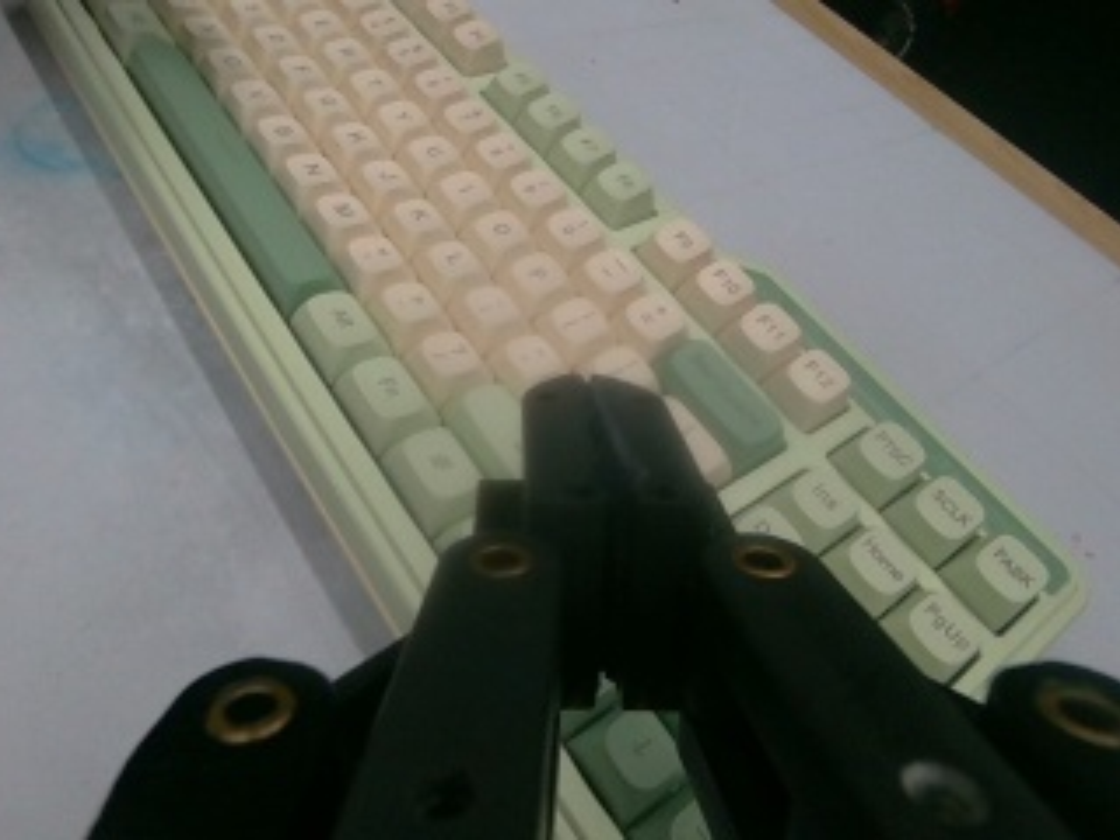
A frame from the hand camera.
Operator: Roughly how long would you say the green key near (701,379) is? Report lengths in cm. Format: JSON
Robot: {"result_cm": 3.6}
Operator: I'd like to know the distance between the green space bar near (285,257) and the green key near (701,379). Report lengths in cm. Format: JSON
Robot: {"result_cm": 11.3}
